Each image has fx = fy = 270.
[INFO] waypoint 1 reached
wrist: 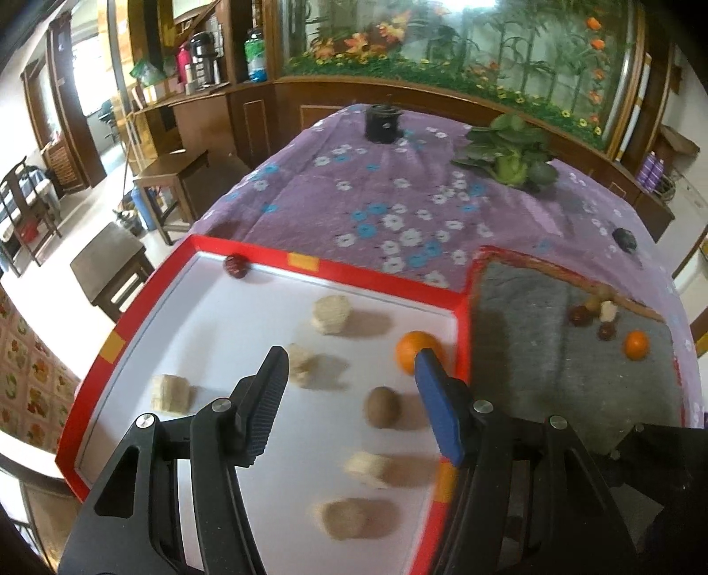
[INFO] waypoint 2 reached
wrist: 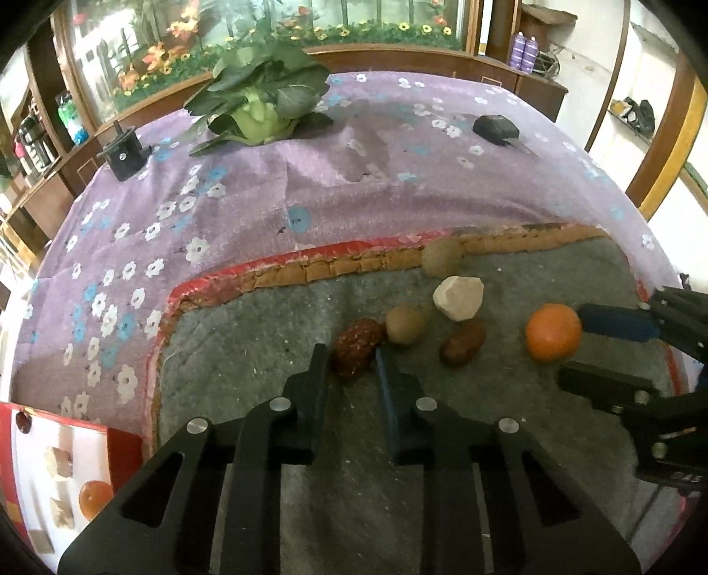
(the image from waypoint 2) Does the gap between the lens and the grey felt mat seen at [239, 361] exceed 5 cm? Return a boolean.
True
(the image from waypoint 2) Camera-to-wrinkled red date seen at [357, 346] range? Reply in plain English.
Looks like 12.4 cm.
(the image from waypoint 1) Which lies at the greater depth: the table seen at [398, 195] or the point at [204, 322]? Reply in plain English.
The table seen at [398, 195], I'd say.
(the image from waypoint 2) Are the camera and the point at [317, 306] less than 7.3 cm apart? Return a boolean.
False
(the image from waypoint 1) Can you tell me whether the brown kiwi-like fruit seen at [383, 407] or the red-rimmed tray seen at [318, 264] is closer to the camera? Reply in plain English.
The brown kiwi-like fruit is closer to the camera.
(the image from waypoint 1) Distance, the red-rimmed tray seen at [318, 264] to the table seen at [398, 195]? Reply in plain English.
Around 17.1 cm, point to point.
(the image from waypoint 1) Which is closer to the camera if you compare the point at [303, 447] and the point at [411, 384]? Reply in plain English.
The point at [303, 447] is closer.
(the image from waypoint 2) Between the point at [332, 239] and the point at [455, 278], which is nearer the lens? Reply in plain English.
Pretty sure it's the point at [455, 278].
